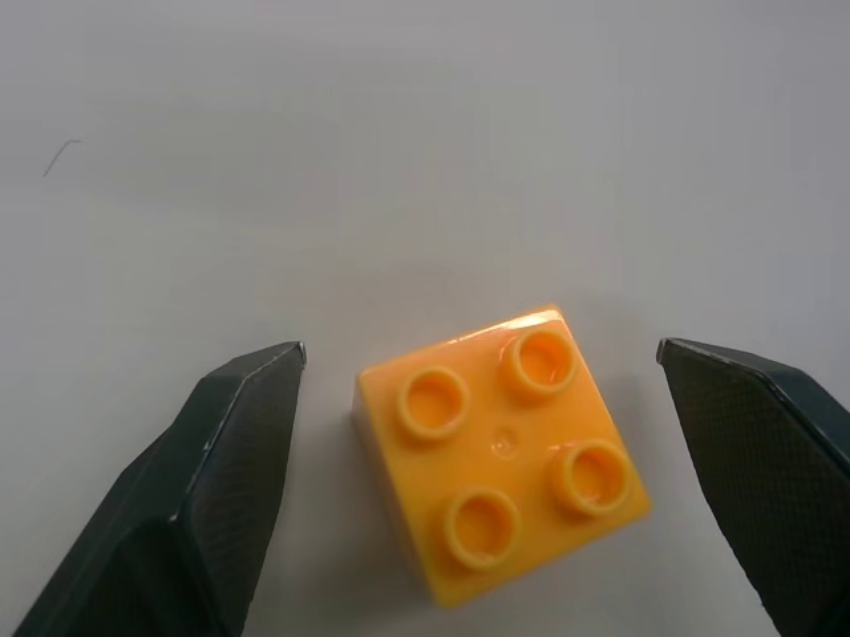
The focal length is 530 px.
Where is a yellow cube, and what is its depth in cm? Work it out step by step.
Location: (488, 431)
Edge pixels: (442, 342), (545, 561)
Size in the image = sqrt((545 - 442)**2 + (561 - 342)**2) = 242 px
Real size ~ 3.6 cm
Distance from the camera = focal length * real size / size in the image = 530 * 3.6 / 242 = 7.9 cm
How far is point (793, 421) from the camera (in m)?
0.07
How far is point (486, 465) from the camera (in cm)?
7.9
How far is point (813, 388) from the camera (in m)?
0.07
